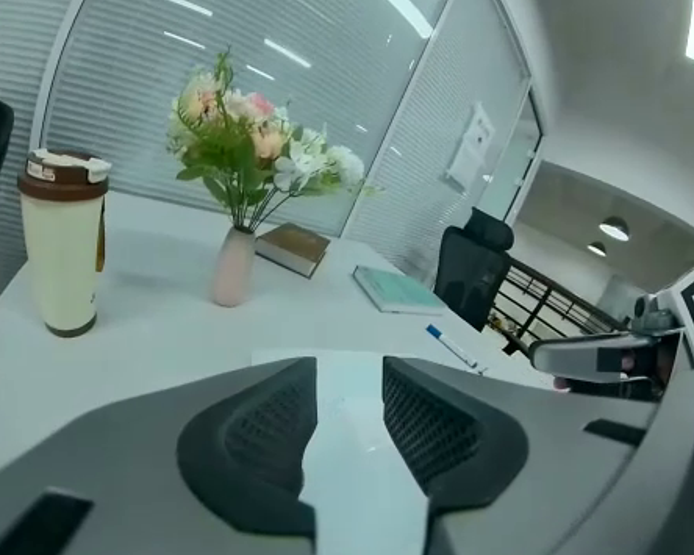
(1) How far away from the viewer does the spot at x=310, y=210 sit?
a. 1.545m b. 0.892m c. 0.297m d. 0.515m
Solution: b. 0.892m
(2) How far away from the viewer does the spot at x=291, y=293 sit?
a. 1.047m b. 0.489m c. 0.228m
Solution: b. 0.489m
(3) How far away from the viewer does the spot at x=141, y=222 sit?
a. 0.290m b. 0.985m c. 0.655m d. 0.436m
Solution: d. 0.436m
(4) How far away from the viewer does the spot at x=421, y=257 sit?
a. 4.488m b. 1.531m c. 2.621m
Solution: b. 1.531m
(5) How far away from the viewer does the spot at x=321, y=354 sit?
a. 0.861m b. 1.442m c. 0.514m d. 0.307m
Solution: d. 0.307m
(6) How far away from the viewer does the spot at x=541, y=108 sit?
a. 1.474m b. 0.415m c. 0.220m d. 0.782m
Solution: a. 1.474m
